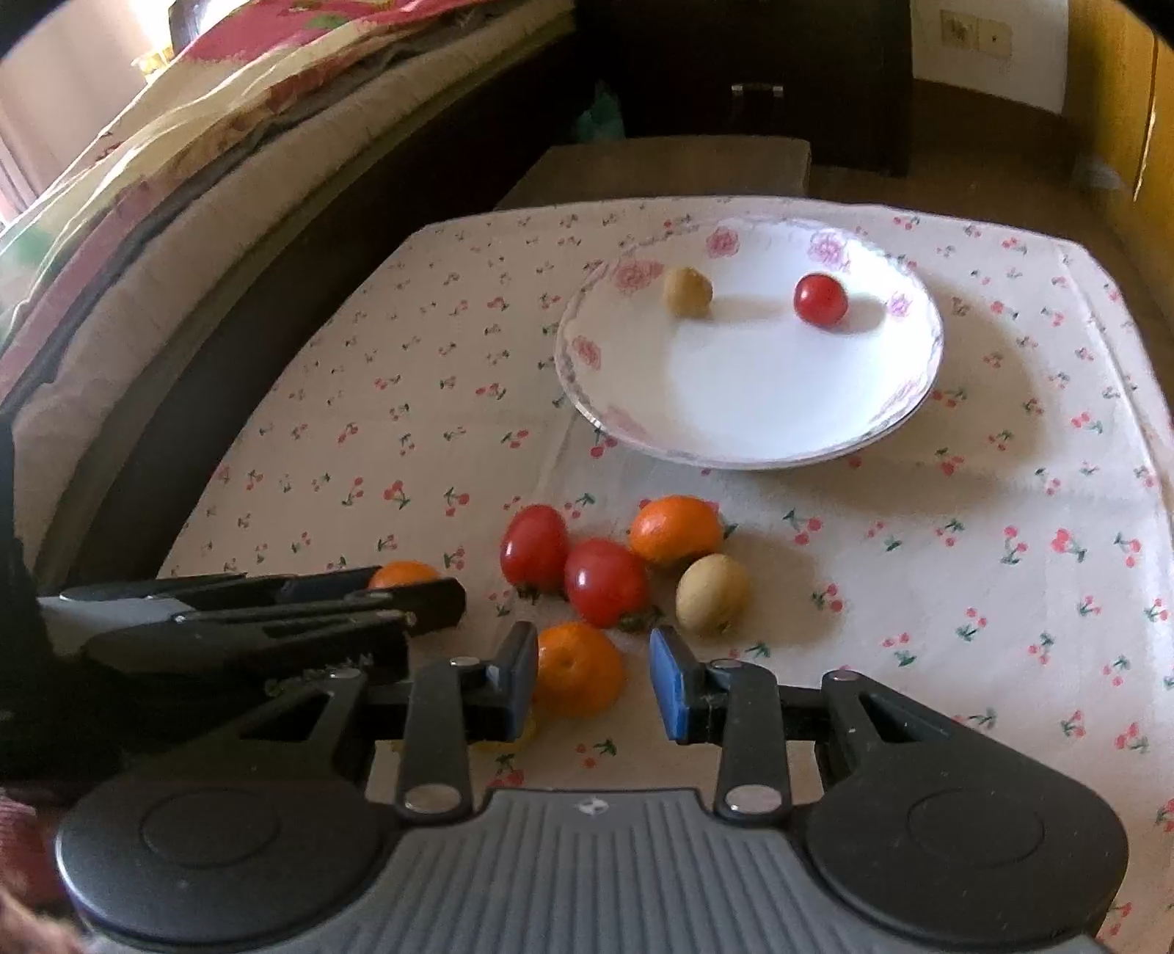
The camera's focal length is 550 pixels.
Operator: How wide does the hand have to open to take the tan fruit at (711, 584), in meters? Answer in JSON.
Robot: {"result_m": 0.026}
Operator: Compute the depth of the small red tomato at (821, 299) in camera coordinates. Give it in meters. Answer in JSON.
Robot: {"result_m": 0.242}
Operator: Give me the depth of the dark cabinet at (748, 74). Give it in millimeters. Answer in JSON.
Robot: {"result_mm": 698}
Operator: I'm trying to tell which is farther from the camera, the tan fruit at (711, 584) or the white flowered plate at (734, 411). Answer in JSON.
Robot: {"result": "white flowered plate"}
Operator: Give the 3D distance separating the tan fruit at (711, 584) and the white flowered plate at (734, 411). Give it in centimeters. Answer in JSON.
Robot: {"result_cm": 9.6}
